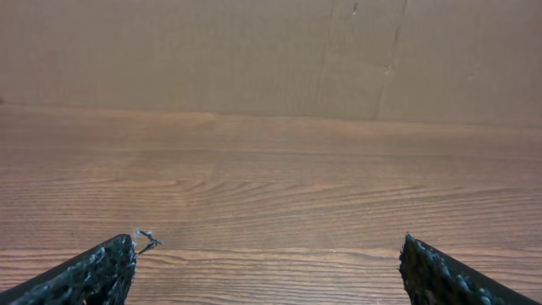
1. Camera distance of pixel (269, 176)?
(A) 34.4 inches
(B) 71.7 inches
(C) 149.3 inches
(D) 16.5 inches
D
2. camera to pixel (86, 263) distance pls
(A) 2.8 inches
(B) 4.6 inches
A
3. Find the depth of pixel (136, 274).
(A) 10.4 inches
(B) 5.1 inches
A
